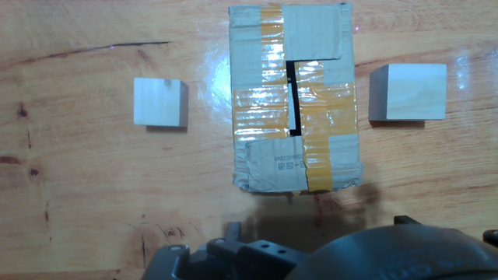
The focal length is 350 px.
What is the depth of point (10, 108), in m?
0.43
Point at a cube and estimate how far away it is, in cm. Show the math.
Pixel: (407, 85)
Edge pixels: (407, 64), (407, 120)
Size in the image = 120 - 64 = 56 px
Real size: about 5.9 cm
Distance from the camera = focal length * real size / size in the image = 350 * 5.9 / 56 = 36.9 cm
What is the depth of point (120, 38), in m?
0.42
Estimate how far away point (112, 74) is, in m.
0.43
